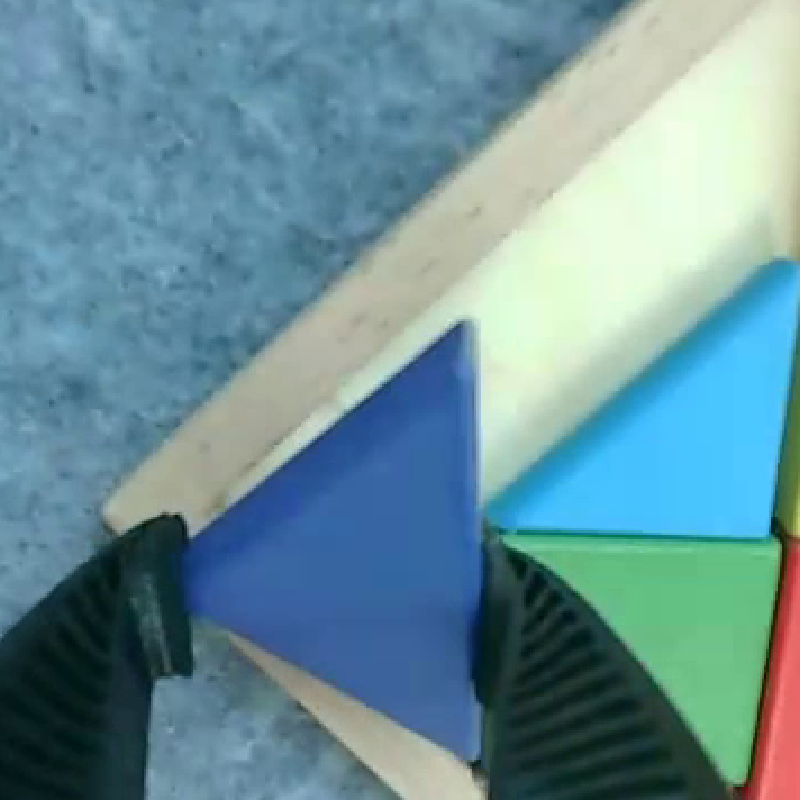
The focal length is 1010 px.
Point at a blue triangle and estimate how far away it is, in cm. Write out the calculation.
Pixel: (677, 457)
Edges: (634, 380), (767, 533)
Apparent span = √((767 − 634)² + (533 − 380)²) = 203 px
Physical span ≈ 2.5 cm
Distance from the camera = focal length × physical span ÷ apparent span = 1010 × 2.5 ÷ 203 = 12.4 cm
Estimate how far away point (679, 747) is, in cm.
8.8
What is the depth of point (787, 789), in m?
0.134
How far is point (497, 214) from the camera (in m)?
0.118
